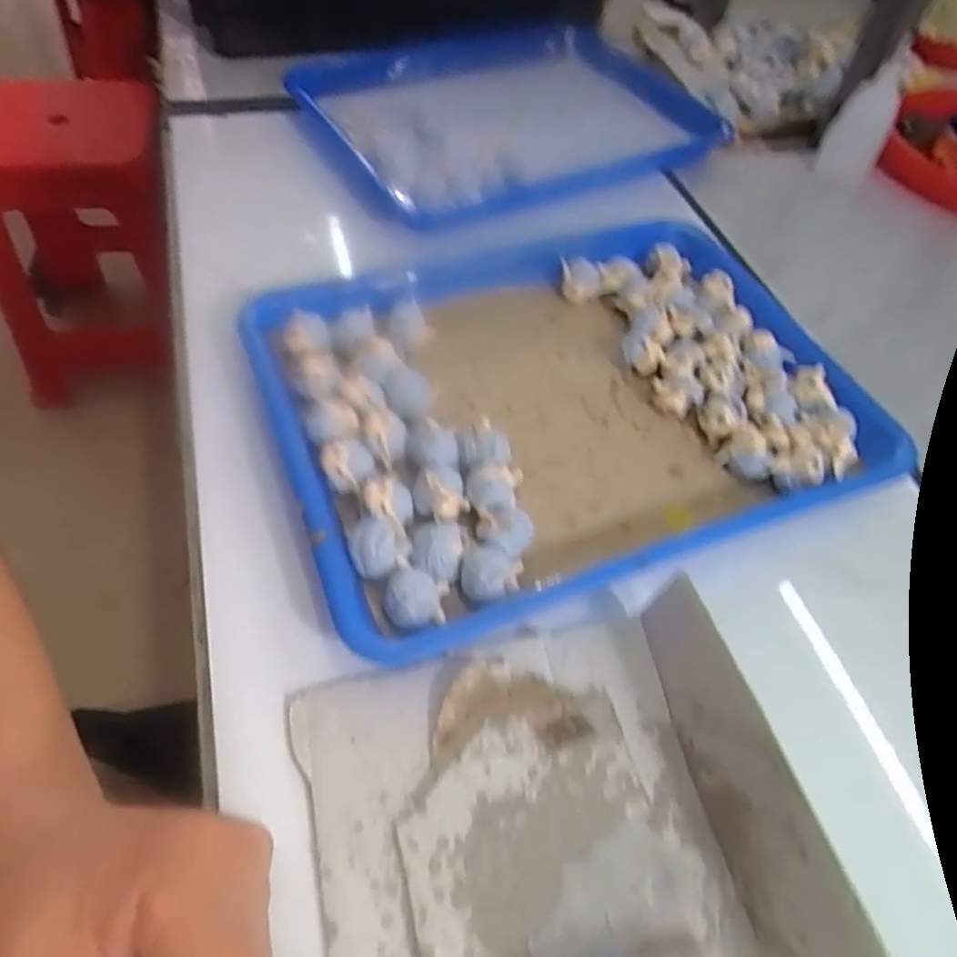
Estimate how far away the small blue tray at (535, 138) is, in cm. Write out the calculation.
Edge pixels: (285, 77), (731, 136)
Real span ~ 41.1 cm
Apparent span = sqrt((731 - 285)**2 + (136 - 77)**2) = 450 px
Focal length ~ 670 px
Depth = focal length * real span / apparent span = 670 * 41.1 / 450 = 61.2 cm
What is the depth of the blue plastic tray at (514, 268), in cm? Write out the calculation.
Edge pixels: (330, 619), (908, 432)
Real span ~ 36.0 cm
Apparent span = sqrt((908 - 330)**2 + (619 - 432)**2) = 607 px
Depth = focal length * real span / apparent span = 670 * 36.0 / 607 = 39.7 cm
